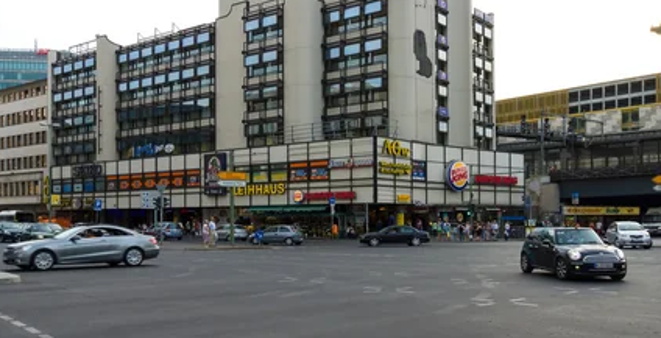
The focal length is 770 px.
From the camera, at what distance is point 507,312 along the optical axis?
1344 centimetres

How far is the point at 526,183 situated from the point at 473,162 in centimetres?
1094

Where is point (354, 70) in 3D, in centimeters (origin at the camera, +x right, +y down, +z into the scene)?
(210, -853, 6649)

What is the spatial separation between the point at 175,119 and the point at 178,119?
0.41 metres

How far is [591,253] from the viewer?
19269 mm

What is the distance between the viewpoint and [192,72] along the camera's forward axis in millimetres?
78847

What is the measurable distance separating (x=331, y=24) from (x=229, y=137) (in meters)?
15.3

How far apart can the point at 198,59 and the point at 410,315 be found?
67.8 m

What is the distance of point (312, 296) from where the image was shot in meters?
16.7

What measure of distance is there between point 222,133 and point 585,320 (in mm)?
65146

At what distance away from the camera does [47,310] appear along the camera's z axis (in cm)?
1435

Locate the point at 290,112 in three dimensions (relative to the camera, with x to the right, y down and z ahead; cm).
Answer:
(-354, -502, 6883)

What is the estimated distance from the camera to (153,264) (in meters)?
28.7

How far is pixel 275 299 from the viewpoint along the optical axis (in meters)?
16.0

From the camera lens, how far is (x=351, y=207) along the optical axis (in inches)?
2436

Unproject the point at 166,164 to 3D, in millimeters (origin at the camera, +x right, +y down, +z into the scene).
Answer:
(-16210, -487, 76884)

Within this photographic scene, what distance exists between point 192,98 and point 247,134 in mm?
9090

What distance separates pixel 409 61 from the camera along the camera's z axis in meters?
63.5

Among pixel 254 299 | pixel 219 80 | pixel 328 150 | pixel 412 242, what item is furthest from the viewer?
pixel 219 80

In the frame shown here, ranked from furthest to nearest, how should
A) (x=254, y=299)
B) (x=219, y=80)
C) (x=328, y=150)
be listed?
1. (x=219, y=80)
2. (x=328, y=150)
3. (x=254, y=299)

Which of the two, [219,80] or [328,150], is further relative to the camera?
[219,80]

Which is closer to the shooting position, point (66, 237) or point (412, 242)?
point (66, 237)
